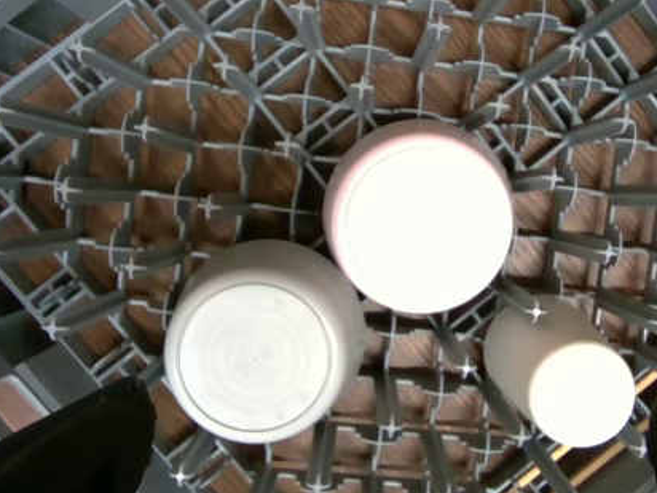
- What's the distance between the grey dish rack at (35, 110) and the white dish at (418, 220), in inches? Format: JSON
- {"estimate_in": 9.7}
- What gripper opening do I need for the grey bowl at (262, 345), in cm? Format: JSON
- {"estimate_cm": 10.5}
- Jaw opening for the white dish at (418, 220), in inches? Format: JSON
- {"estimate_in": 4.1}
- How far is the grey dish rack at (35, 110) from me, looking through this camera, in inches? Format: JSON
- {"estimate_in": 12.4}
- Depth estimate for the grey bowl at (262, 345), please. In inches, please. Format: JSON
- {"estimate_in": 11.0}
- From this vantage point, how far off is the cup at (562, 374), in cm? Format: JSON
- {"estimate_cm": 27.2}
